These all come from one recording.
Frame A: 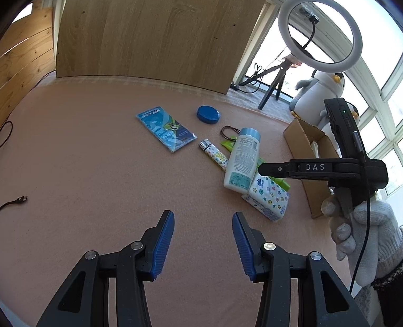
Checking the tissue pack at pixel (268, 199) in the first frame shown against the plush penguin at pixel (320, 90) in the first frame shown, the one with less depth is the tissue pack.
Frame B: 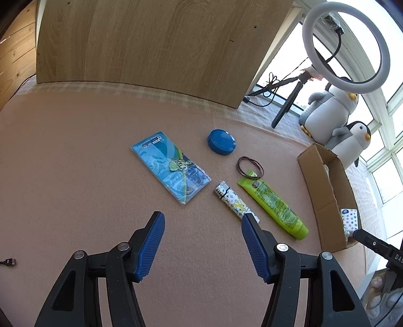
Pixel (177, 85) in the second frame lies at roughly 13 inches from the camera.
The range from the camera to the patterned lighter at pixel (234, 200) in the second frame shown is 9 inches.
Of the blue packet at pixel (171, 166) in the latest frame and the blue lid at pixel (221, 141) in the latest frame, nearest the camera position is the blue packet.
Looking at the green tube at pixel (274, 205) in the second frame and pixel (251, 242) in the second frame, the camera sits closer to pixel (251, 242) in the second frame.
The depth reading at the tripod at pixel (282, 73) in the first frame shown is 16 inches.
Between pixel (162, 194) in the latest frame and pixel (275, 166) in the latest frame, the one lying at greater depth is pixel (275, 166) in the latest frame.
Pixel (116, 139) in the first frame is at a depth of 9 inches.
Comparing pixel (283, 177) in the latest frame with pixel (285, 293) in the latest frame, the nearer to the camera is pixel (285, 293) in the latest frame.
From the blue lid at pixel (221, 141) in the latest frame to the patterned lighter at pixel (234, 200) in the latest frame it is 4 inches.
